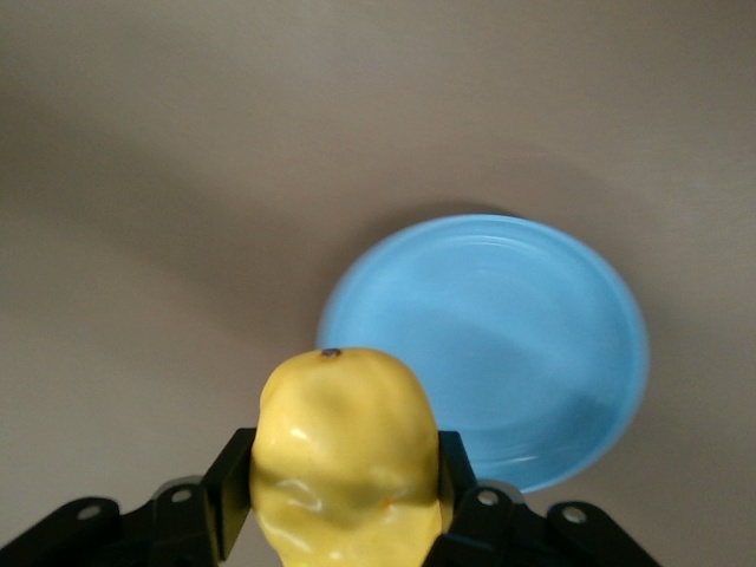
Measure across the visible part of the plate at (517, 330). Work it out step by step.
True span: about 20.0 cm
Edge pixels: (384, 240), (621, 434)
Apparent span = sqrt((621 - 384)^2 + (434 - 240)^2) = 306 px
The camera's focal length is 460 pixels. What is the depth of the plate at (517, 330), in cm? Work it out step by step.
Distance = focal length * true span / apparent span = 460 * 20.0 / 306 = 30.1 cm
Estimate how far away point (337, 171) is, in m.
0.29
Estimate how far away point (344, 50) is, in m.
0.27
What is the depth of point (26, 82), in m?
0.30
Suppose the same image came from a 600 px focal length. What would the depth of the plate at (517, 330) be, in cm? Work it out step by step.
Distance = focal length * true span / apparent span = 600 * 20.0 / 306 = 39.2 cm
